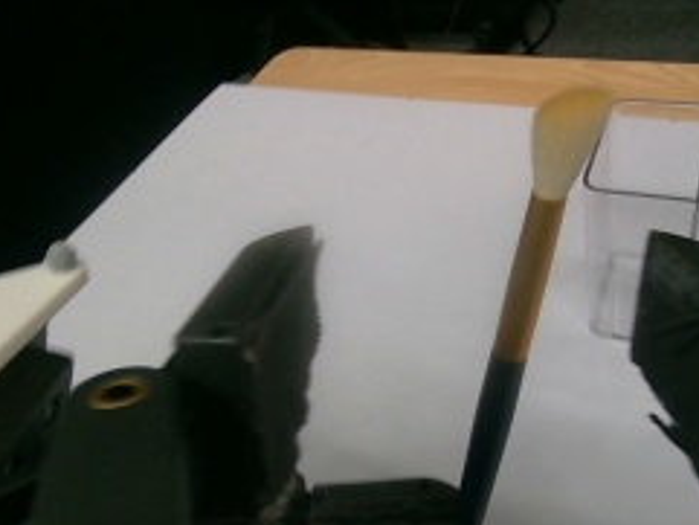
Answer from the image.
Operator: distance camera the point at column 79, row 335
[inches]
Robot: approximately 17 in
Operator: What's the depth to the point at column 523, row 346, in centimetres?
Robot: approximately 12 cm
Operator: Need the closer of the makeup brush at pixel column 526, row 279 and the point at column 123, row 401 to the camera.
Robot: the point at column 123, row 401
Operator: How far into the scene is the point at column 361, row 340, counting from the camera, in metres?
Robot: approximately 0.35 m
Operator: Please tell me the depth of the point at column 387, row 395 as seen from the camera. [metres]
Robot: approximately 0.32 m
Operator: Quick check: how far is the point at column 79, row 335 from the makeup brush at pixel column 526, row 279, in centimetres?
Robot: approximately 37 cm
